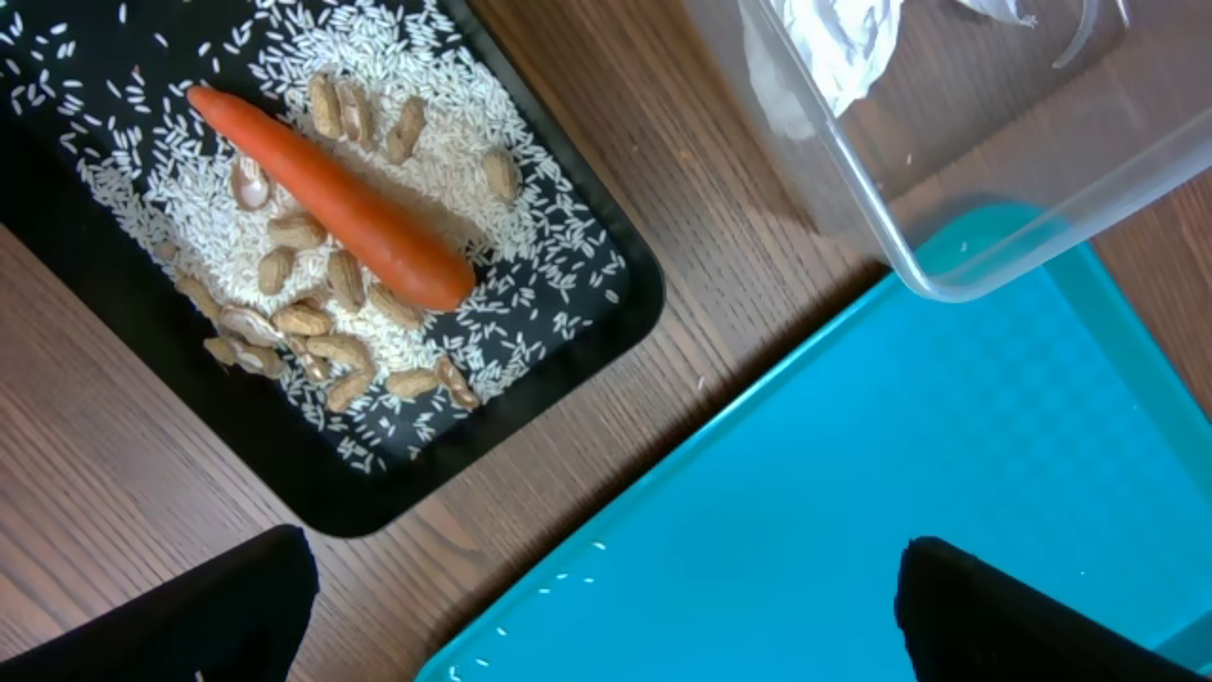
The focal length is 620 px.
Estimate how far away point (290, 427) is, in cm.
28.5
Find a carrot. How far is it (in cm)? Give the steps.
Pixel: (334, 199)
Opposite edges: (228, 94), (459, 301)
Apparent span = √((459 - 228)² + (301 - 94)²) = 310 px
Physical span ≈ 12.4 cm
Distance from the camera = focal length × physical span / apparent span = 620 × 12.4 / 310 = 24.8 cm
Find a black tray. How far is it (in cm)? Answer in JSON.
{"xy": [409, 497], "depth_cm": 28.3}
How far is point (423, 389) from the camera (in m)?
0.29
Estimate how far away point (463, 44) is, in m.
0.25
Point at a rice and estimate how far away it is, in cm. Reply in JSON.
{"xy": [445, 180], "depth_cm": 26.3}
